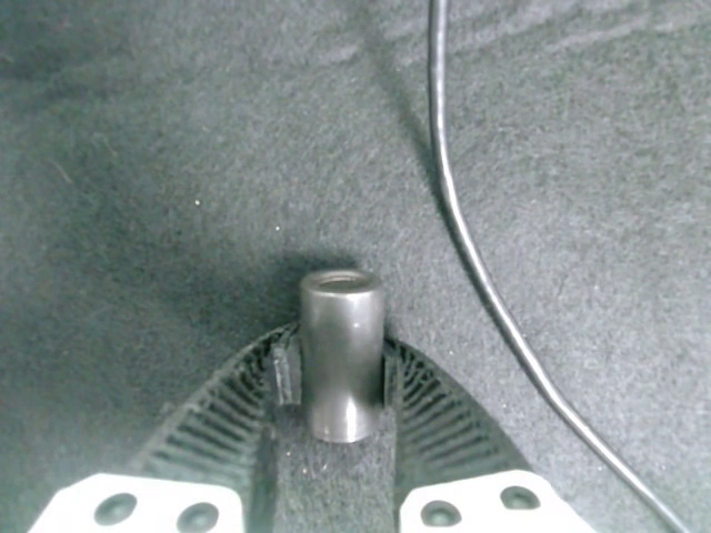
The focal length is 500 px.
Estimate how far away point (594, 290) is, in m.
0.12
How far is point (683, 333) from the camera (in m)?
0.12
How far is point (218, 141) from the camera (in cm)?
12.3
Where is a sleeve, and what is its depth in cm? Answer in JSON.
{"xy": [341, 344], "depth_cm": 10.8}
